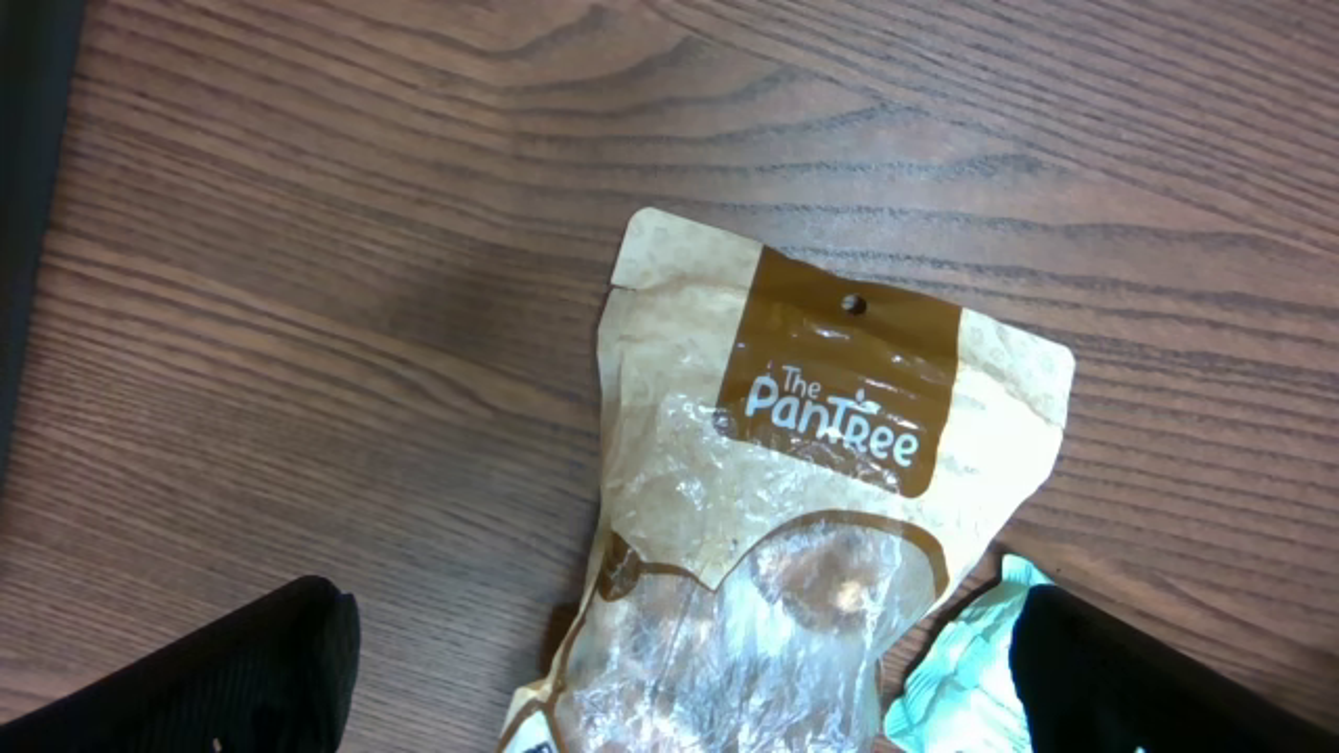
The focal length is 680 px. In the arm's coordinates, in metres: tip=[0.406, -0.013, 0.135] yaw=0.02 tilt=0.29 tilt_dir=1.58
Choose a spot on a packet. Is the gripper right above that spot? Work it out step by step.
Packet: pixel (833, 411)
Spot straight below the gripper: (669, 426)
Offset right in the picture: about 0.049 m
Offset up in the picture: about 0.006 m
Picture right, in the arm's axes = (cos(yaw), sin(yaw)) = (cos(0.02), sin(0.02)) = (1.000, 0.020)
Picture up, in the arm's axes = (-sin(yaw), cos(yaw)) = (-0.020, 1.000)
Move = offset right * picture right + offset up * picture up = 0.049 * (1.000, 0.020) + 0.006 * (-0.020, 1.000) = (0.049, 0.007) m
Goal = tip + move = (0.406, -0.013) + (0.049, 0.007) = (0.455, -0.006) m
Length of the move = sqrt(0.049^2 + 0.007^2) = 0.049 m
Lined up (within 0.02 m)? 0.049 >= 0.02, so no
